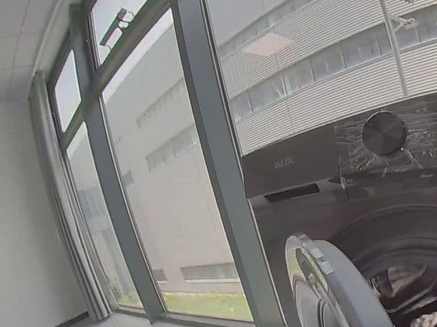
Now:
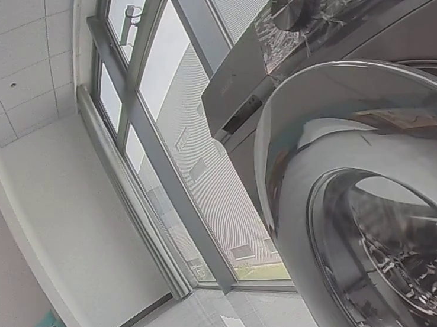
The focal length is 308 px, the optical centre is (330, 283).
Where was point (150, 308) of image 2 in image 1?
[63, 326]
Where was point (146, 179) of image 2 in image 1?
[82, 185]
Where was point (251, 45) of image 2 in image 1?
[325, 141]
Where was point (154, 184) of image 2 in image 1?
[91, 191]
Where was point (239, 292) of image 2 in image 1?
[168, 324]
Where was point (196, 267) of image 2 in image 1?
[119, 287]
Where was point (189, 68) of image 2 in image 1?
[167, 91]
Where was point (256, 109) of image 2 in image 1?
[309, 192]
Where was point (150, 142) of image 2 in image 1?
[101, 150]
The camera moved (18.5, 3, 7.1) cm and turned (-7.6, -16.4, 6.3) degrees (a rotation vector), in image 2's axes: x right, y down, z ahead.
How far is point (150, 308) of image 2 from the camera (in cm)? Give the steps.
Same point in image 1: (63, 326)
Lens distortion: too large to triangulate
Depth by eye: about 350.5 cm
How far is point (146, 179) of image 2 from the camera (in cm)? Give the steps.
Same point in image 1: (82, 185)
Lens distortion: too large to triangulate
Depth by eye: about 296.1 cm
